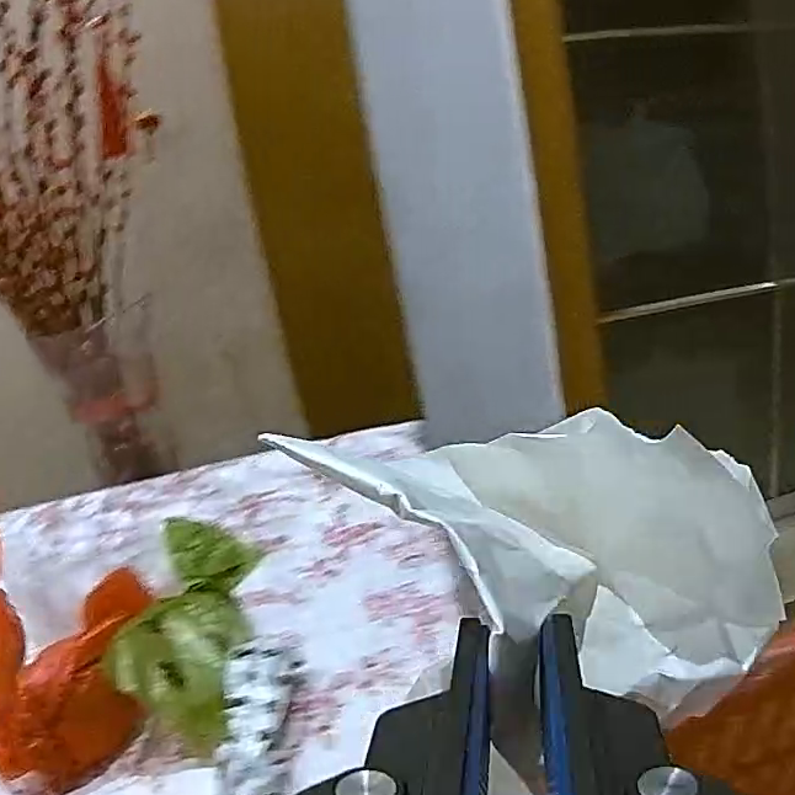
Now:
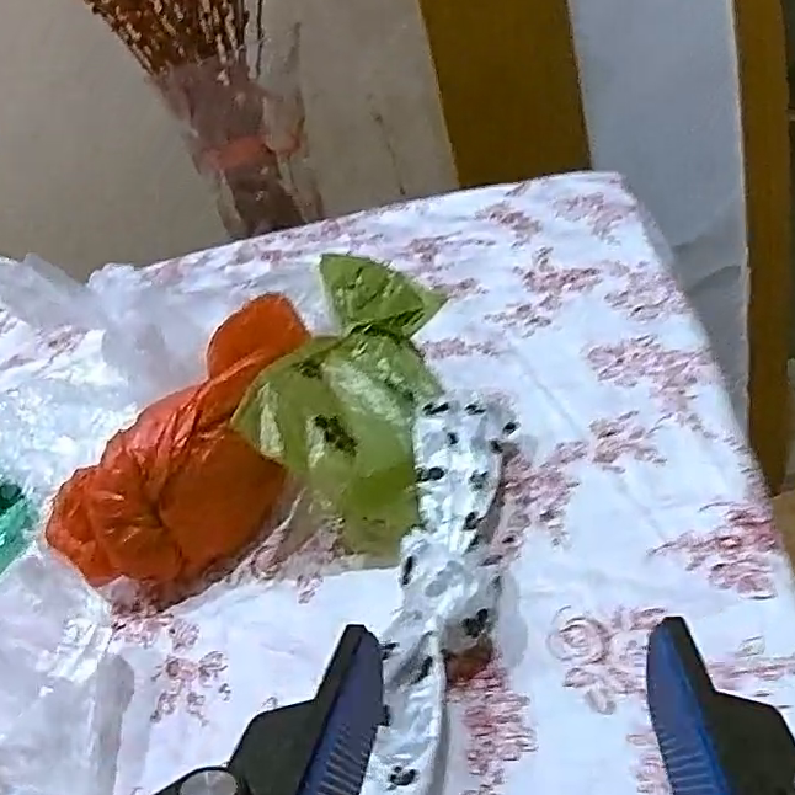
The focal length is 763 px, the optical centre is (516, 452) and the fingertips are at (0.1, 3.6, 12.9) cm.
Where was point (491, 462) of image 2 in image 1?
[281, 691]
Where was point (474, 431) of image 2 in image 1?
[268, 669]
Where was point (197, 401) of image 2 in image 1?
[76, 649]
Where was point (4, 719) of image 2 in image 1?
out of view
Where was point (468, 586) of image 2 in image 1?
[260, 779]
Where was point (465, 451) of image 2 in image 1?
[262, 684]
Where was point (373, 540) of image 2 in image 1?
[202, 748]
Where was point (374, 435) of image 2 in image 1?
[198, 674]
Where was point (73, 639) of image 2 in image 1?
out of view
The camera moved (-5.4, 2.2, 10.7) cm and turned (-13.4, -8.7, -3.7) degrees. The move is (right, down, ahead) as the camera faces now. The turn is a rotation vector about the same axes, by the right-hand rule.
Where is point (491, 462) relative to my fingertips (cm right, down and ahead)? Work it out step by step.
In image 1: (281, 691)
Lens distortion: too large to triangulate
Depth by eye ≈ 26.1 cm
Right of the camera = (x - centre x) * depth / focal length = (491 - 516) * 26.1 / 763 = -0.9 cm
Down from the camera = (y - centre y) * depth / focal length = (462 - 452) * 26.1 / 763 = 0.3 cm
Offset = (right, down, depth) - fingertips = (-0.9, 0.3, 26.1) - (0.1, 3.6, 12.9) = (-1.0, -3.3, 13.2) cm
Would closing now pinch that exact spot? no
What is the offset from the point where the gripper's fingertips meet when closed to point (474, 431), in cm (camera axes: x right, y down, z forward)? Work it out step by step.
In image 1: (268, 669)
Lens distortion: too large to triangulate
Depth by eye ≈ 26.8 cm
Right of the camera = (x - centre x) * depth / focal length = (474 - 516) * 26.8 / 763 = -1.5 cm
Down from the camera = (y - centre y) * depth / focal length = (431 - 452) * 26.8 / 763 = -0.7 cm
Offset = (right, down, depth) - fingertips = (-1.5, -0.7, 26.8) - (0.1, 3.6, 12.9) = (-1.6, -4.3, 13.9) cm
Would closing now pinch that exact spot? no
